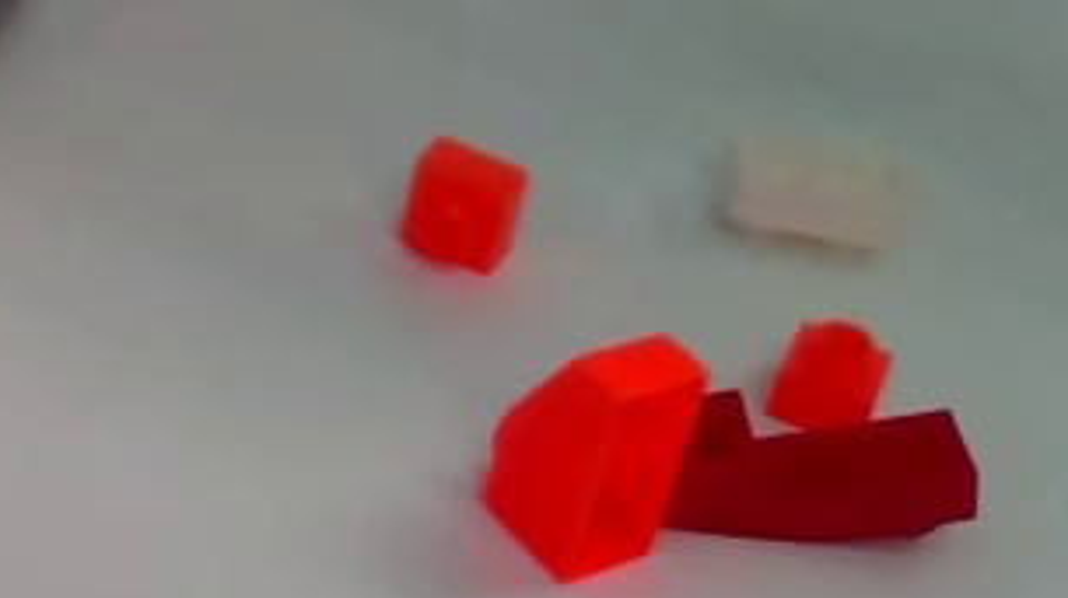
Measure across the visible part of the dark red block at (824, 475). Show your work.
True size ~ 4.3 cm
Opposite edges: (684, 475), (975, 475)
Apparent size = 975 - 684 = 291 px
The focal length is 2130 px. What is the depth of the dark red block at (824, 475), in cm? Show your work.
Depth = focal length * true size / apparent size = 2130 * 4.3 / 291 = 31.5 cm
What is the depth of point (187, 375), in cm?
29.2
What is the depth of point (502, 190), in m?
0.329
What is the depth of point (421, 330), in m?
0.318
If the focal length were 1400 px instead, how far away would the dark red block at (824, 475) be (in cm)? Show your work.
Depth = focal length * true size / apparent size = 1400 * 4.3 / 291 = 20.7 cm
